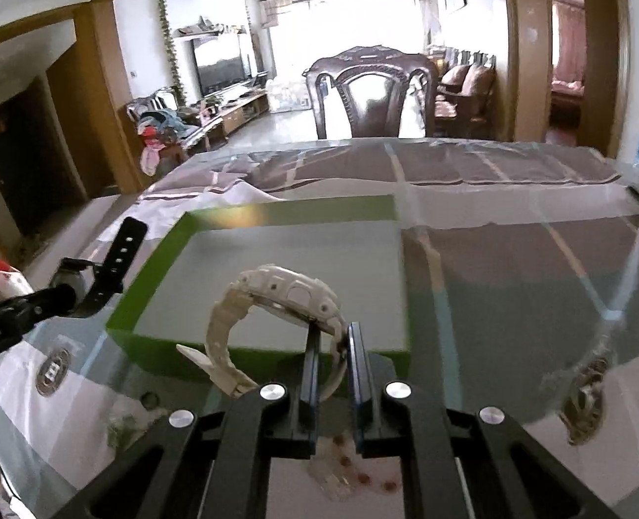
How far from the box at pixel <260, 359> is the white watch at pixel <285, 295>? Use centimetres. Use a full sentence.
Between the white watch at pixel <285, 295> and the box at pixel <260, 359>, the distance is 11 cm.
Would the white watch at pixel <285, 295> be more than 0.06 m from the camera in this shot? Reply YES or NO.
YES
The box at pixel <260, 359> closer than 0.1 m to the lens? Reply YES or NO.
NO
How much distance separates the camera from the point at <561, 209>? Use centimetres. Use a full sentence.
The distance from the camera to the point at <561, 209> is 37 cm.
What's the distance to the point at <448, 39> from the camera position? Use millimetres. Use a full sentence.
Along the camera's viewing axis, the point at <448, 39> is 3460 mm out.
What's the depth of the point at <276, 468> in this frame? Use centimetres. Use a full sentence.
The estimated depth of the point at <276, 468> from the camera is 20 cm.
